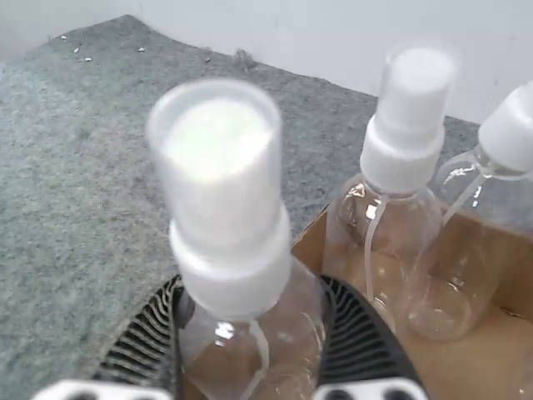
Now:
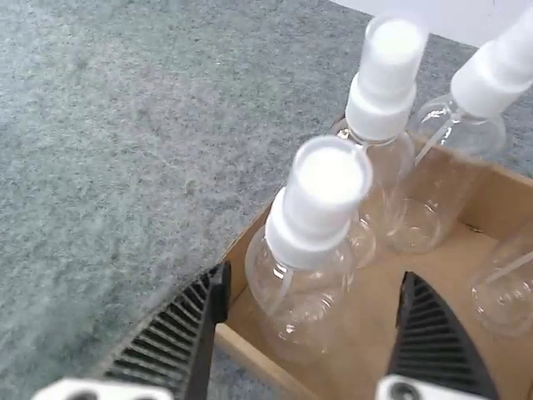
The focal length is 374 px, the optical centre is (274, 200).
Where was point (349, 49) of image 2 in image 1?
[353, 125]
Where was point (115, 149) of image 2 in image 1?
[104, 216]
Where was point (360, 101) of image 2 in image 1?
[378, 143]
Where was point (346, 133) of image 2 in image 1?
[360, 190]
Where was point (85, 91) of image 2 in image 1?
[83, 159]
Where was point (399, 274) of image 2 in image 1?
[426, 364]
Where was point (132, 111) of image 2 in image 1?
[128, 178]
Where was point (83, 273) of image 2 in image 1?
[44, 358]
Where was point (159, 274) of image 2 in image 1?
hidden
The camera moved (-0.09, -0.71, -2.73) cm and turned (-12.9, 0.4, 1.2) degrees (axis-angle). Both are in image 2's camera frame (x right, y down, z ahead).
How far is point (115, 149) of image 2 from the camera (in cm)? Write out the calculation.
In image 1: (104, 216)
Lens distortion: small
Corrected for the turn = (104, 216) rotated by (12.9, -0.4, -1.2) degrees = (98, 135)
Disparity in x = 98 − 115 = -17 px
Pixels from centre = 98 − 274 = -176 px
Depth = (focal length × move right − pixels from centre × move ahead) / disparity = (374 × (-0.09) − (-176) × (-2.73)) / (-17) = (-33.66 − 480.48) / (-17) = -514.14 / (-17) = 30.2 cm
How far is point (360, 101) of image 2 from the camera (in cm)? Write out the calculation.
In image 1: (378, 143)
Lens distortion: small
Corrected for the turn = (378, 143) rotated by (12.9, -0.4, -1.2) degrees = (379, 50)
Disparity in y = 50 − 101 = -51 px
Pixels from centre = 50 − 200 = -150 px
Depth = (focal length × move down − pixels from centre × move ahead) / disparity = (374 × (-0.71) − (-150) × (-2.73)) / (-51) = (-265.54 − 409.5) / (-51) = -675.04 / (-51) = 13.2 cm
